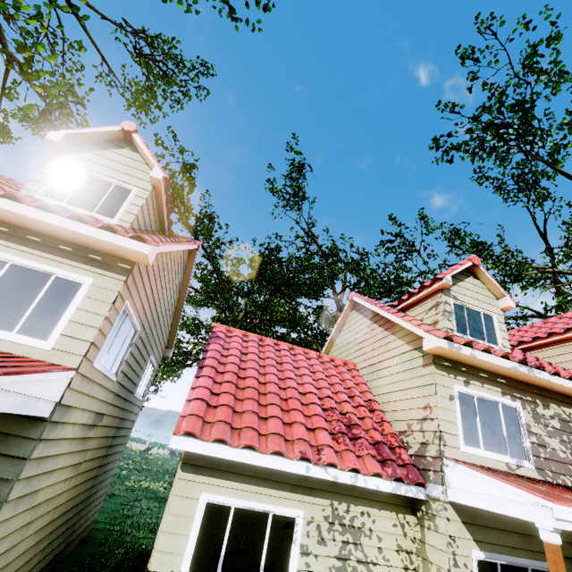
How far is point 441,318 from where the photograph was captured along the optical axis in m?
7.73

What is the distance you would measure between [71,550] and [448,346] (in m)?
11.5

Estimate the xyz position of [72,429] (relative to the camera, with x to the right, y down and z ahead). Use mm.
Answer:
(-3954, 2661, 5305)

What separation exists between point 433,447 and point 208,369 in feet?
17.5

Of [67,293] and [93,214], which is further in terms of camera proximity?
[93,214]

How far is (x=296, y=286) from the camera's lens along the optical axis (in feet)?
58.4

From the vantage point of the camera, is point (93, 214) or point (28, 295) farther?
point (93, 214)

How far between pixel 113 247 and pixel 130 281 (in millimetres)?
736

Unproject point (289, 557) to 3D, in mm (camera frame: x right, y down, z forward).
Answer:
(57, 4942, 5211)

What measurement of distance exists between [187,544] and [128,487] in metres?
16.0

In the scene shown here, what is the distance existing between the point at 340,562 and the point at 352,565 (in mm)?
244

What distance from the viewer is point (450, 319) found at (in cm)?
764

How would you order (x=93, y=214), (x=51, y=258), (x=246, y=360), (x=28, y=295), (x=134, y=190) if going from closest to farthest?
(x=28, y=295) < (x=51, y=258) < (x=93, y=214) < (x=134, y=190) < (x=246, y=360)

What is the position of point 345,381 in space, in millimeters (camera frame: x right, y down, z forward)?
(1869, 2993, 8992)

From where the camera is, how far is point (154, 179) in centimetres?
655

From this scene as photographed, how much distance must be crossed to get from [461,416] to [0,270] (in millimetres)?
9731

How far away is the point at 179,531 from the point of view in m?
4.88

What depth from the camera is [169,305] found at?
10.4 m

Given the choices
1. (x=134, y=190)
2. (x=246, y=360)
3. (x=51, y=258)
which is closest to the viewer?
(x=51, y=258)

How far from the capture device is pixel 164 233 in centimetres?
830

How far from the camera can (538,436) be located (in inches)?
270

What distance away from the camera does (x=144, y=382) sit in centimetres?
1072
